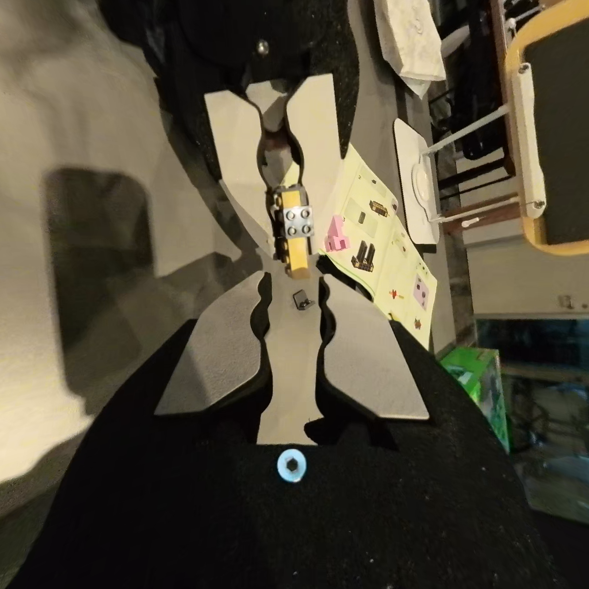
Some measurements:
How far from the camera would you say the point at (568, 107) is? Reply in plain English. Answer: It's roughly 34 centimeters from the lens.
How far from the camera would you say the point at (168, 210) is? Reply in plain English. Answer: It's roughly 17 centimeters from the lens.
How far from the camera would you say the point at (199, 290) is? Reply in plain English. Answer: It's roughly 18 centimeters from the lens.
How far from the camera would you say the point at (485, 253) is? Reply in plain English. Answer: It's roughly 319 centimeters from the lens.
How far from the camera would you say the point at (43, 198) is? Reply in plain English. Answer: It's roughly 13 centimeters from the lens.
